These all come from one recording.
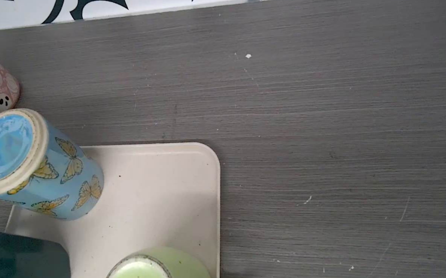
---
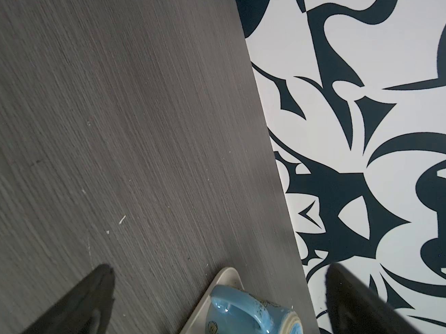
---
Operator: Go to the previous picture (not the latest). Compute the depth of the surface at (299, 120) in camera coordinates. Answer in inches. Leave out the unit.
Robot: 13.3
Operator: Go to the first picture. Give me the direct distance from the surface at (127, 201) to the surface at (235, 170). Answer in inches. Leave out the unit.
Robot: 5.4
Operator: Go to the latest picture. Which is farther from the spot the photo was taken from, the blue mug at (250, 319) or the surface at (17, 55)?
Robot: blue mug at (250, 319)
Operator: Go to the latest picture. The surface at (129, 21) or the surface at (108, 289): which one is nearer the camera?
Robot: surface at (108, 289)
